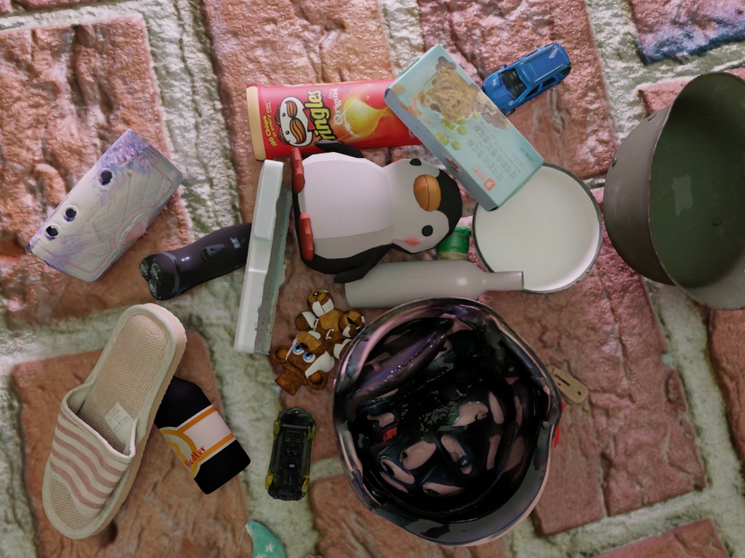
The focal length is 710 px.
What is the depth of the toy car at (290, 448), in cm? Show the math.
Edge pixels: (298, 407), (285, 501)
Physical span parallel to the image plane ≈ 10.6 cm
Span in the image = √((298 − 285)² + (501 − 407)²) = 95 px
Depth = focal length × physical span ÷ span in the image = 710 × 10.6 ÷ 95 = 79.2 cm
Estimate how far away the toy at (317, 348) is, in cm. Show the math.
Edge pixels: (348, 309), (292, 395)
Physical span parallel to the image plane ≈ 11.5 cm
Span in the image = √((348 − 292)² + (395 − 309)²) = 103 px
Depth = focal length × physical span ÷ span in the image = 710 × 11.5 ÷ 103 = 79.3 cm
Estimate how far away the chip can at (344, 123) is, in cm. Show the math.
Edge pixels: (254, 157), (419, 140)
Physical span parallel to the image plane ≈ 19.0 cm
Span in the image = √((419 − 254)² + (157 − 140)²) = 166 px
Depth = focal length × physical span ÷ span in the image = 710 × 19.0 ÷ 166 = 81.3 cm
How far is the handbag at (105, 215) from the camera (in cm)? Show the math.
Edge pixels: (158, 150), (56, 270)
Physical span parallel to the image plane ≈ 16.6 cm
Span in the image = √((158 − 56)² + (270 − 150)²) = 157 px
Depth = focal length × physical span ÷ span in the image = 710 × 16.6 ÷ 157 = 75.1 cm
